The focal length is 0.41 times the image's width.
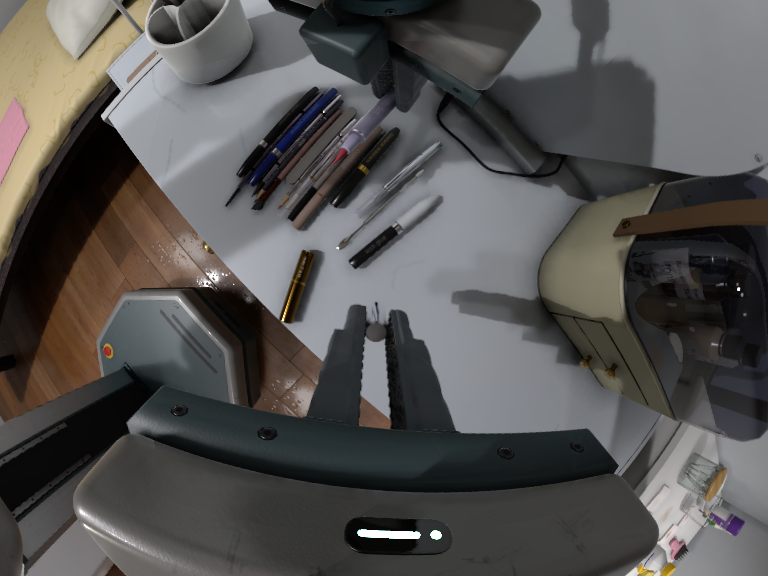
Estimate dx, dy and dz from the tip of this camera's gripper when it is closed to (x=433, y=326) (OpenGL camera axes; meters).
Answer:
(0.058, -0.017, -0.122)

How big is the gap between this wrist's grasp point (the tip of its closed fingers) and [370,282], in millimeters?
117

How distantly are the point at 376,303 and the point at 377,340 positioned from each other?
0.125ft

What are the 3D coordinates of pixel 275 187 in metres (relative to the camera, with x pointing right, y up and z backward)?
(-0.112, 0.103, -0.300)

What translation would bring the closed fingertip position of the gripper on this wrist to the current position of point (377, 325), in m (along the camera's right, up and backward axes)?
(0.001, 0.001, 0.016)

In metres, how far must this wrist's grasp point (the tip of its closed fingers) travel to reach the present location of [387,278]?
0.120

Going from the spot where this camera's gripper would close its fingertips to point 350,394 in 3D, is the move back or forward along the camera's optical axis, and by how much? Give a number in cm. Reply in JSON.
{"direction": "back", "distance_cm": 10.2}

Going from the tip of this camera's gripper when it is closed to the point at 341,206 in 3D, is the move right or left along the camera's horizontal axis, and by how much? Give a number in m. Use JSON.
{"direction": "left", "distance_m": 0.038}

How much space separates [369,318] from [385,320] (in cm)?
1.0

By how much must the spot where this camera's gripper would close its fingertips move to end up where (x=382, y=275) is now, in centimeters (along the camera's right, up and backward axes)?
(0.4, 3.7, -11.4)

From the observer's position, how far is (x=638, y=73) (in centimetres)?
14.3

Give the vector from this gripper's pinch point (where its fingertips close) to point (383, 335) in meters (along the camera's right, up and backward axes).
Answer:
(0.005, -0.005, 0.014)

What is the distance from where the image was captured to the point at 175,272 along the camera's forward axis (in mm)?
992

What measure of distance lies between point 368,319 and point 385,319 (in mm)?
12

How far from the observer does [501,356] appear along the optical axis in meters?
0.340

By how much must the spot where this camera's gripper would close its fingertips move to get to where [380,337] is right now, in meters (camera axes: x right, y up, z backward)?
(0.003, -0.007, 0.014)

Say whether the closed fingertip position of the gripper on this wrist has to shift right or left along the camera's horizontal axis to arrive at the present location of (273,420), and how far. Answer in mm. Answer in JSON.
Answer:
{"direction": "left", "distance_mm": 22}

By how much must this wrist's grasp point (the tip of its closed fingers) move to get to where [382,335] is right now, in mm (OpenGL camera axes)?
(4, -5, 14)

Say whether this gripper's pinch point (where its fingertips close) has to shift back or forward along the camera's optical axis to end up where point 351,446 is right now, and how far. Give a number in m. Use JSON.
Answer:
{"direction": "back", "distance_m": 0.141}

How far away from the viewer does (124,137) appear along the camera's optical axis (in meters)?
0.278
